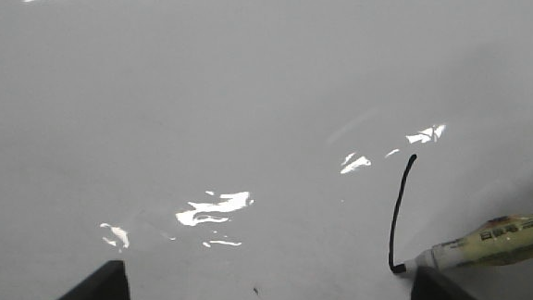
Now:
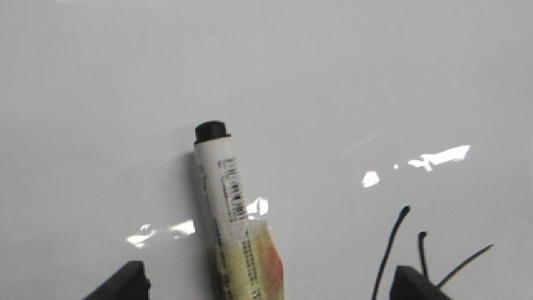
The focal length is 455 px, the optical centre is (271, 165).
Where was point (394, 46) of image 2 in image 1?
[395, 16]
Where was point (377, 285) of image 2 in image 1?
[393, 223]
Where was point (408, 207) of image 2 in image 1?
[414, 156]
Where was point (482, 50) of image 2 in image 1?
[469, 17]
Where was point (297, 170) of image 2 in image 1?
[321, 126]
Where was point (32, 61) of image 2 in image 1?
[98, 38]
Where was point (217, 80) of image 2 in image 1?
[250, 50]
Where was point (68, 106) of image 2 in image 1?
[130, 76]
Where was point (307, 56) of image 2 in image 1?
[323, 27]
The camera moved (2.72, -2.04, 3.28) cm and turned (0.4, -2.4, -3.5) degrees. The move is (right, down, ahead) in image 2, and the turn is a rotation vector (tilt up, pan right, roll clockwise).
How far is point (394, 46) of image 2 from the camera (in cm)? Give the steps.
Same point in image 1: (395, 16)
Lens distortion: small
Without the rotation = (395, 16) rotated by (-0.4, 2.4, 3.5) degrees = (424, 26)
Disparity in x = 424 - 394 = 30 px
Pixels from centre = 424 - 271 = 153 px
Depth = (focal length * move right - pixels from centre * move ahead) / disparity = (455 * 2.72 - 153 * 3.28) / 30 = (1237.6 - 501.84) / 30 = 735.76 / 30 = 24.5 cm
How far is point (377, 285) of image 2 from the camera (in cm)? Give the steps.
Same point in image 1: (393, 223)
Lens distortion: small
Without the rotation = (393, 223) rotated by (-0.4, 2.4, 3.5) degrees = (410, 235)
Disparity in y = 235 - 285 = -50 px
Pixels from centre = 235 - 165 = 70 px
Depth = (focal length * move down - pixels from centre * move ahead) / disparity = (455 * (-2.04) - 70 * 3.28) / (-50) = (-928.2 - 229.6) / (-50) = -1157.8 / (-50) = 23.2 cm
